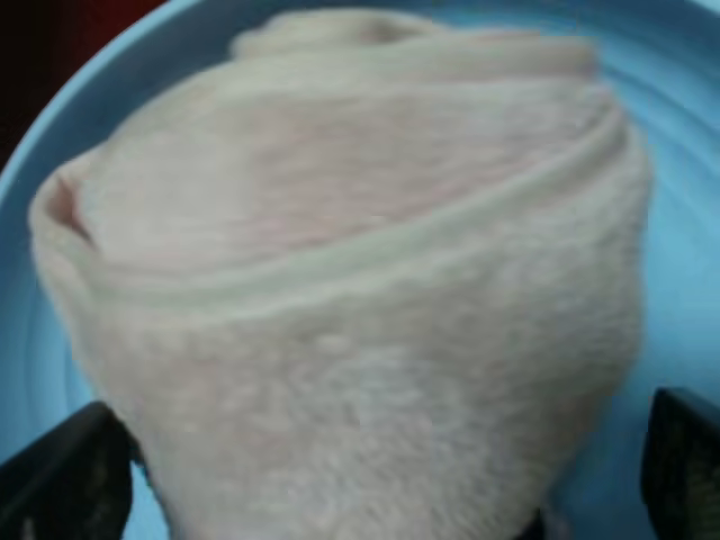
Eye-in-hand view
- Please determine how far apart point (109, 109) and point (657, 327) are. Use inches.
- 5.5 in
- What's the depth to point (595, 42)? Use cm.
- 15.1 cm
